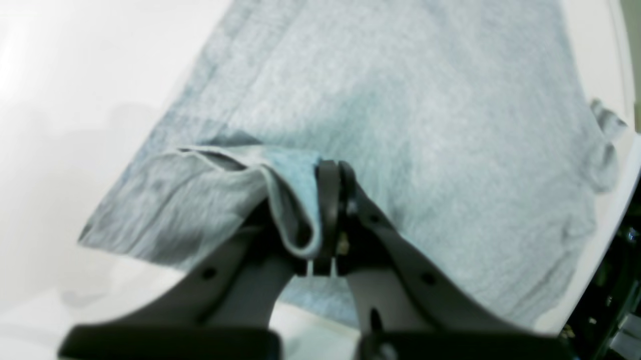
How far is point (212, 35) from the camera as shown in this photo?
13.0 cm

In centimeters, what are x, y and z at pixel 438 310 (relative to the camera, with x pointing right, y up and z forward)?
(2.3, -2.6, 5.5)

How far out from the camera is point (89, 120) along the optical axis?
4.70 inches

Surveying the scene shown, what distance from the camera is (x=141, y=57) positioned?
0.122 metres

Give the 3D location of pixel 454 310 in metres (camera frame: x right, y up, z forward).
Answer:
(0.027, -0.027, 0.056)

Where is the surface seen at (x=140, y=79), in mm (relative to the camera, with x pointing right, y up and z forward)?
(-85, 48, 124)

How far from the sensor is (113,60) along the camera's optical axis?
119 mm

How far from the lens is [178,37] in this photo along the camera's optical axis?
12.5 cm

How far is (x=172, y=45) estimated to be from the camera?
125 mm

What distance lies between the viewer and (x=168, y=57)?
12.5 cm

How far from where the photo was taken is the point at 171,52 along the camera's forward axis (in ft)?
0.411

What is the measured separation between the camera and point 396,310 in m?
0.067
